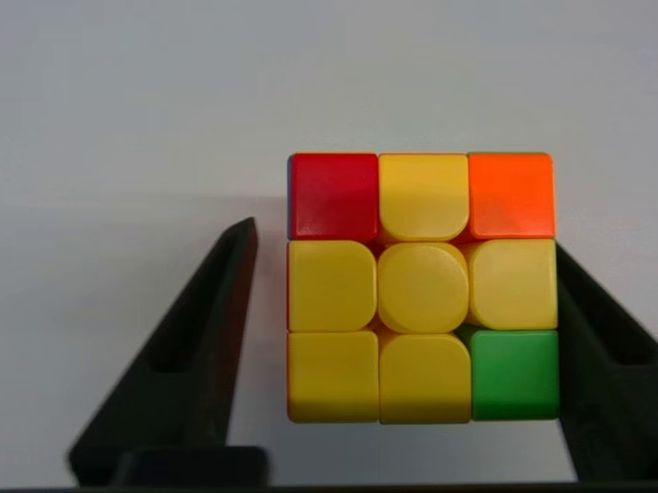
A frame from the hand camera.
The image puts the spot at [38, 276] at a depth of 15.5 cm.
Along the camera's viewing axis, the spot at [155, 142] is 15.8 cm out.
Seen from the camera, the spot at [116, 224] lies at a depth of 15.6 cm.
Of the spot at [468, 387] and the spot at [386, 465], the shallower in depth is the spot at [468, 387].
